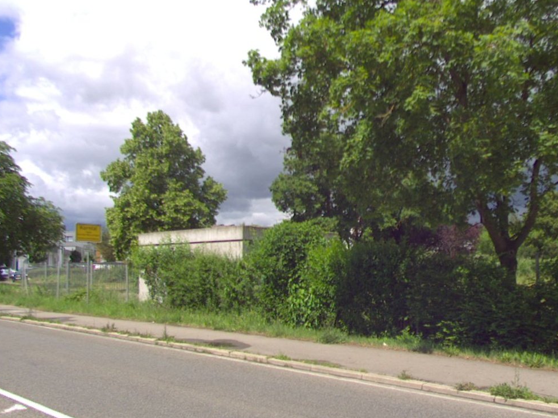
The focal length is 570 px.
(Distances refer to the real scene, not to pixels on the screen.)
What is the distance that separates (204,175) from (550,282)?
33628 mm

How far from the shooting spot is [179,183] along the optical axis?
131 feet

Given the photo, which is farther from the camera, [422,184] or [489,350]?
[422,184]

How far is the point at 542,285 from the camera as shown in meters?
9.63

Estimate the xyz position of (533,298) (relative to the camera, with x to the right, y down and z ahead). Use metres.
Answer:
(4.52, 1.53, 9.64)

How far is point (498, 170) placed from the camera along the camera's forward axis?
1009 cm

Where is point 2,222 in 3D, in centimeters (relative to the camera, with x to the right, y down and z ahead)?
(-1932, 97, 4137)

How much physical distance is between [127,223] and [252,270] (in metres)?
23.6

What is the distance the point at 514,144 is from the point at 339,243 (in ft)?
20.2

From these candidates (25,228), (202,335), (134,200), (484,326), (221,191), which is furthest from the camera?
(25,228)

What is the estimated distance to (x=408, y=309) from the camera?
1187 centimetres

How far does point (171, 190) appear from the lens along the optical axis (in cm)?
3829

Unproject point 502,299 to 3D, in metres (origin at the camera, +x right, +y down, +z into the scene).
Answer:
(4.12, 1.61, 10.10)

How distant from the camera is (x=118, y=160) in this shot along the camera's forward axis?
41.0m

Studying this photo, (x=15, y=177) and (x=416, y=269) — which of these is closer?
(x=416, y=269)

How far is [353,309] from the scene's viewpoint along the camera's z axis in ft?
42.6

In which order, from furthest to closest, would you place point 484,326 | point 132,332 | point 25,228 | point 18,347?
1. point 25,228
2. point 132,332
3. point 18,347
4. point 484,326

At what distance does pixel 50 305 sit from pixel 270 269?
11.3 metres

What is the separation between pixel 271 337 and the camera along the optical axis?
481 inches

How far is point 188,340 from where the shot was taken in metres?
11.9

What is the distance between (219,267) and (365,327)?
565cm

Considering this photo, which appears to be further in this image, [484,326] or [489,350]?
[484,326]

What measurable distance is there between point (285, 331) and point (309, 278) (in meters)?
1.93
